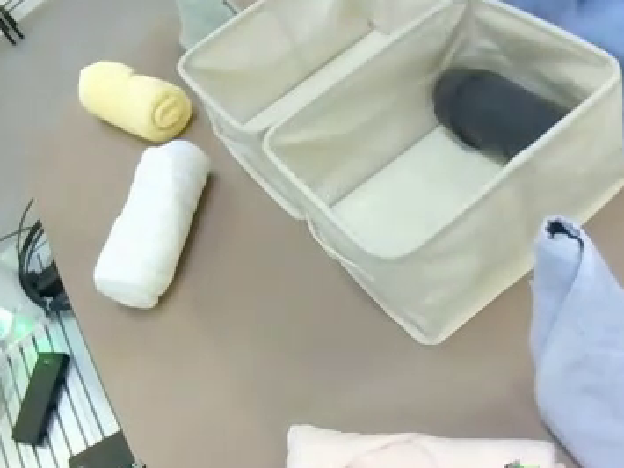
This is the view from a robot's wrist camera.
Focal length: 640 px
Seen from the camera, the blue towel at [607, 396] lies at a depth of 15.8 in.
Seen from the camera, the white roll at [134, 270] lies at a depth of 26.5 in.
Side to side, the width of the white roll at [134, 270] is about 3.2 in.
